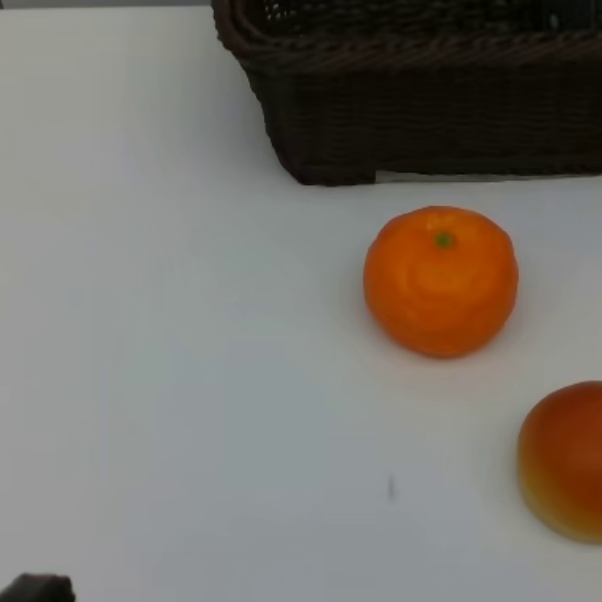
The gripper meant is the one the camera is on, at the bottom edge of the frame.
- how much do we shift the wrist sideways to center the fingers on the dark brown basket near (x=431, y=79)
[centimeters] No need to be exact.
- 4 cm to the right.
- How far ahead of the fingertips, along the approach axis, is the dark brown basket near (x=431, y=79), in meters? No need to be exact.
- ~0.36 m.
